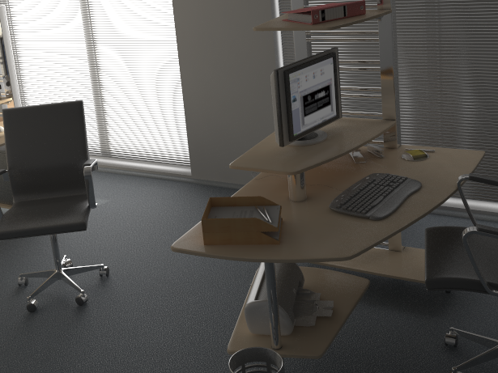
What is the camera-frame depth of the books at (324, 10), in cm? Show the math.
Edges: (283, 18), (365, 7)
True span across the line of sight ≈ 41.5 cm
Span in pixels = √((365 - 283)² + (18 - 7)²) = 83 px
Focal length ≈ 720 px
Distance = focal length · true span / span in pixels = 720 · 41.5 / 83 = 360.0 cm
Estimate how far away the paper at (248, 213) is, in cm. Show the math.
Edges: (210, 208), (278, 216)
True span across the line of sight ≈ 28.5 cm
Span in pixels = √((278 - 210)² + (216 - 208)²) = 68 px
Distance = focal length · true span / span in pixels = 720 · 28.5 / 68 = 301.8 cm
